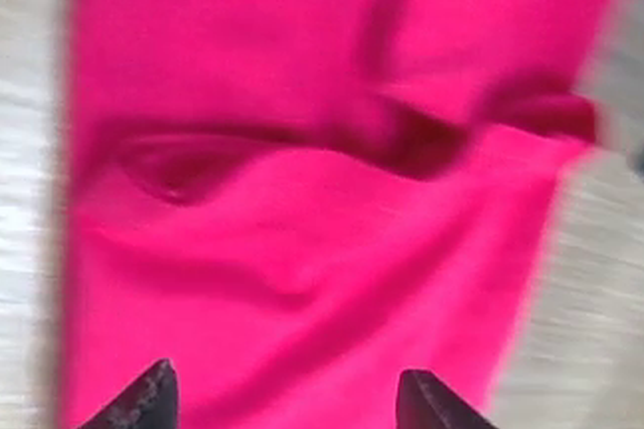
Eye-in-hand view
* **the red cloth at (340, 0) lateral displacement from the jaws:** 0.6 in to the right
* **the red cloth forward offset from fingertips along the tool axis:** 5.5 in
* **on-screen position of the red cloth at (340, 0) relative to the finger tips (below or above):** above
